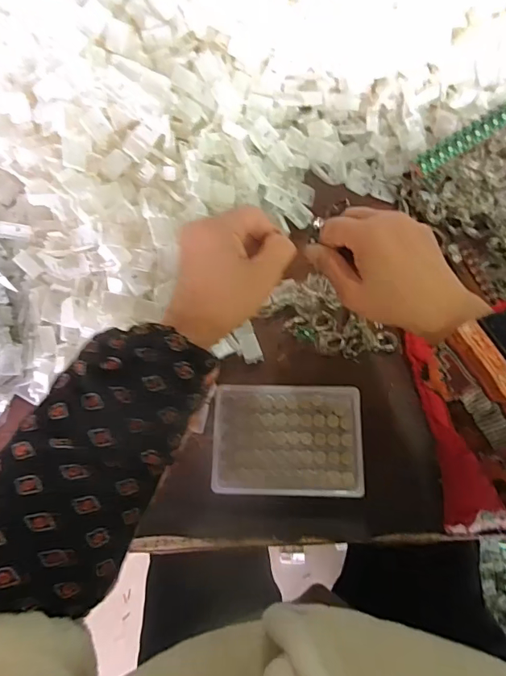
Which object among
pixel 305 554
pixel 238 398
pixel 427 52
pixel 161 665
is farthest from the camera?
pixel 305 554

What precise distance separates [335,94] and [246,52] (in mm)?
101

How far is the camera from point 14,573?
9.84 inches

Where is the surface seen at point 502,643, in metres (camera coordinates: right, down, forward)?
(0.266, 0.325, 0.493)

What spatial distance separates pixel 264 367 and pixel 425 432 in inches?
6.23

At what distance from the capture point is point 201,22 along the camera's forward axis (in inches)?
17.15

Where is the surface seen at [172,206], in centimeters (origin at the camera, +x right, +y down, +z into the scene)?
(-7.5, -12.4, 43.5)

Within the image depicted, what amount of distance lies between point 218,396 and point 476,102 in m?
0.39

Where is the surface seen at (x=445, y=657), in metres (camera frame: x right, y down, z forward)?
(0.117, 0.194, 0.282)

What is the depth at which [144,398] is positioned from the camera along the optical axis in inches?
11.45

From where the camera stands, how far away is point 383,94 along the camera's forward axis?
1.621 ft

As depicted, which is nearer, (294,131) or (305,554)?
(294,131)

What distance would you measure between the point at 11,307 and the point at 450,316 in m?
0.39

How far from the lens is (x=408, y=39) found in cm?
46.5

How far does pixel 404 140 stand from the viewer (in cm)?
48.0

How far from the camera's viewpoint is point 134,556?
1.723 feet

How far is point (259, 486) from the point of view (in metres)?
0.40

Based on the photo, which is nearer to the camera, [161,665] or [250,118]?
[161,665]

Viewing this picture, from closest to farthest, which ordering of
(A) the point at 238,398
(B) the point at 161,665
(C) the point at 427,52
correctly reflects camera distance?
1. (B) the point at 161,665
2. (A) the point at 238,398
3. (C) the point at 427,52

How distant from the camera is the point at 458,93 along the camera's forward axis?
0.47 m

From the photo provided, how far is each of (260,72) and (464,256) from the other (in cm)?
27.5

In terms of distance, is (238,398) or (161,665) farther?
(238,398)

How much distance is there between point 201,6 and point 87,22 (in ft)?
0.34
